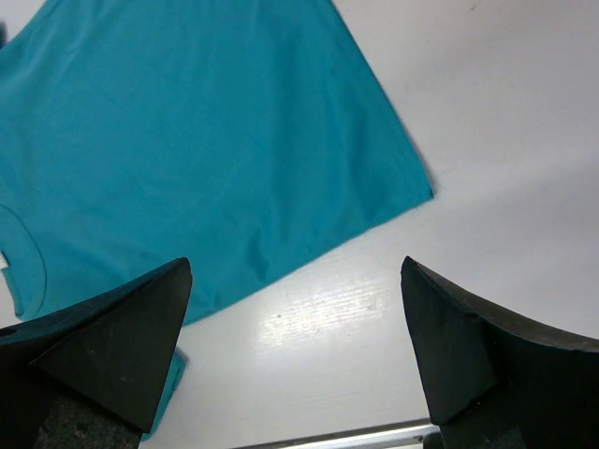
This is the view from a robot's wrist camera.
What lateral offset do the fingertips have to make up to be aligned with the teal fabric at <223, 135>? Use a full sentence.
The lateral move that lines the hand up with the teal fabric at <223, 135> is 3.3 inches left.
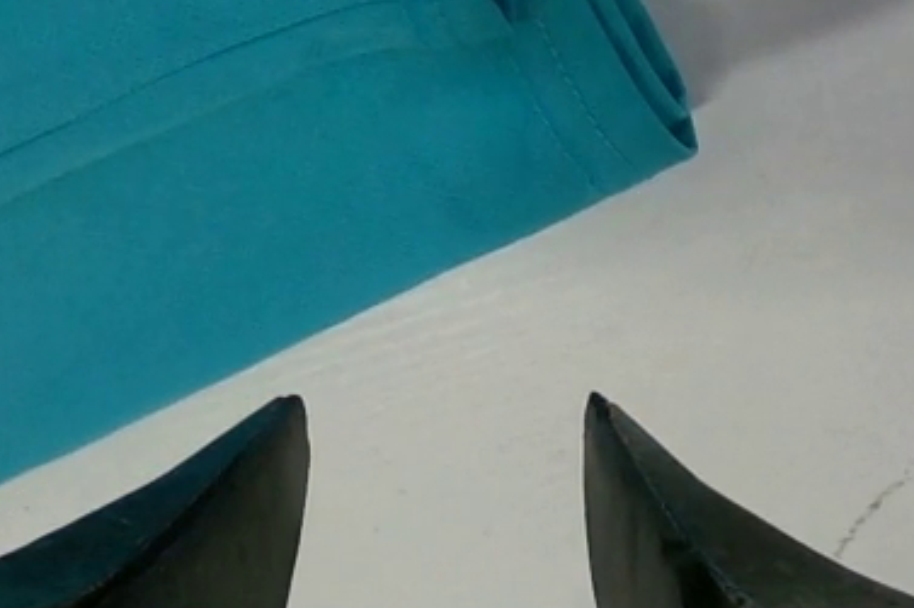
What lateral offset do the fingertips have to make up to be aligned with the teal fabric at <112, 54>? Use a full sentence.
The lateral move that lines the hand up with the teal fabric at <112, 54> is 2.6 inches left.
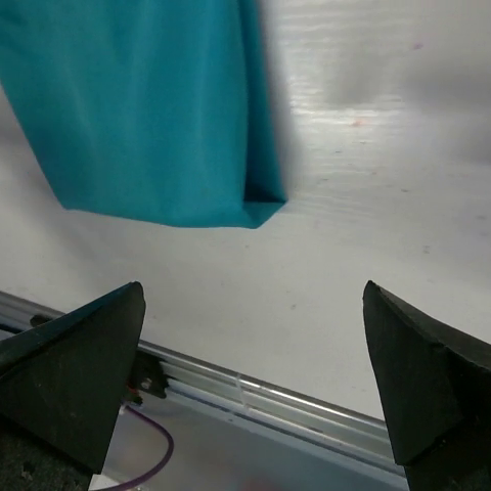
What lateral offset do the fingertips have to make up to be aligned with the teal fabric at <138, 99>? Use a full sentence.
The lateral move that lines the hand up with the teal fabric at <138, 99> is 2.8 inches left.
